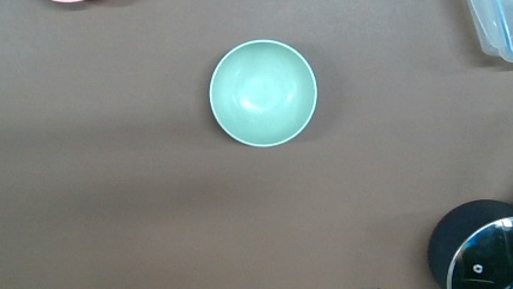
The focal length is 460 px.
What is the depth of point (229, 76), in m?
0.60
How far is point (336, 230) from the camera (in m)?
0.66
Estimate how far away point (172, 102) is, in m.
0.63
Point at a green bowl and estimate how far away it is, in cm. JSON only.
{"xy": [263, 87], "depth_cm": 61.7}
